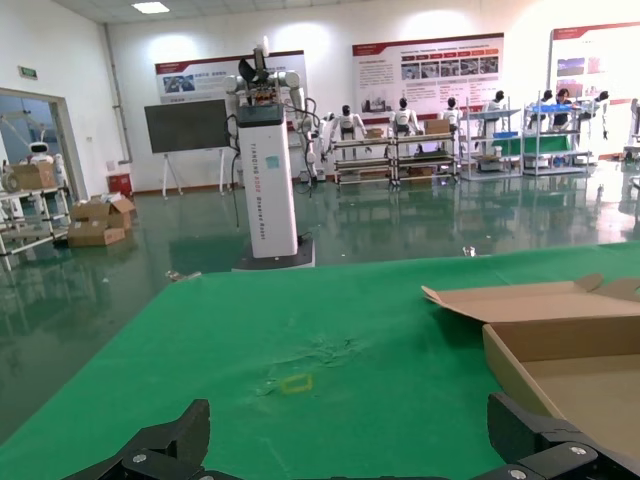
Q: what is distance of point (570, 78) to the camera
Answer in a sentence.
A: The distance from the camera to point (570, 78) is 6.31 m.
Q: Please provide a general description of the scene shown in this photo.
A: The photo shows a large indoor workspace with a glossy green floor, viewed over a surface covered in green material, with an open cardboard box on the right and black gripper parts at the lower edge. A tall white robot stands beyond the surface, near a dark screen on a stand. Further back are shelving racks, several humanoid robots and large posters on white walls.
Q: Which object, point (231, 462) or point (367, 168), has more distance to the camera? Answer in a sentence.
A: Ranking point (231, 462) and point (367, 168) by depth, the farther comes out as point (367, 168).
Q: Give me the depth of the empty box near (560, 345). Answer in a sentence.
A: The empty box near (560, 345) lies at roughly 0.50 m from the camera.
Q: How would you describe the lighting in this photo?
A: The room is brightly lit, with bright patches on the upper walls and reflections on the glossy floor.
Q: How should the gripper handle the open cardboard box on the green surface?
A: It should grasp one of the box's side walls gently, so that the thin cardboard is not crushed or bent.
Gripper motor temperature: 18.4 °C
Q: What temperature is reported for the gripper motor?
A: 18.4 °C
